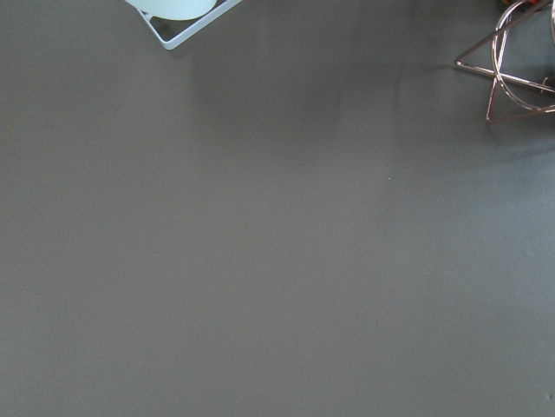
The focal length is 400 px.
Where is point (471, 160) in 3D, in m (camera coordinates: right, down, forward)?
(0.170, -0.045, 0.355)

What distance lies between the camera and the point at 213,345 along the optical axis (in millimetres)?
333

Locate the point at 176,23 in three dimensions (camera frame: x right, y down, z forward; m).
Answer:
(-0.080, -0.147, 0.317)

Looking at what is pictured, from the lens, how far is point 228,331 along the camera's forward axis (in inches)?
13.15

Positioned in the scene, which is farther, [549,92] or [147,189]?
[549,92]

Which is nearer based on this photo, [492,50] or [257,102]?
[257,102]

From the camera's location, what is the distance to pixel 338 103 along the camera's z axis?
340 millimetres

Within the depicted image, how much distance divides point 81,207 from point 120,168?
0.043 metres

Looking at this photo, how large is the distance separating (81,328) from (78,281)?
0.123ft

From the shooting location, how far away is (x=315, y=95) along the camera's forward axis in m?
0.338

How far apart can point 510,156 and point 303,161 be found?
187mm

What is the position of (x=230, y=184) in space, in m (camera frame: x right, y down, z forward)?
(-0.039, -0.022, 0.331)

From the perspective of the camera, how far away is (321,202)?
34.1cm

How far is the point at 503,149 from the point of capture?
358 millimetres

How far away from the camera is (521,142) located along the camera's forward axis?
36.0 centimetres

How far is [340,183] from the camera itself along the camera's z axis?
1.122 feet

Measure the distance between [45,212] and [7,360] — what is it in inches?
4.72

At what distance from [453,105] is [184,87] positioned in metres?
0.231

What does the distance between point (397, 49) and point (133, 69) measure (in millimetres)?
220

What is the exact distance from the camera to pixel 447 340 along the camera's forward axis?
35.6 cm

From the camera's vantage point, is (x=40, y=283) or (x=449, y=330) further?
(x=449, y=330)
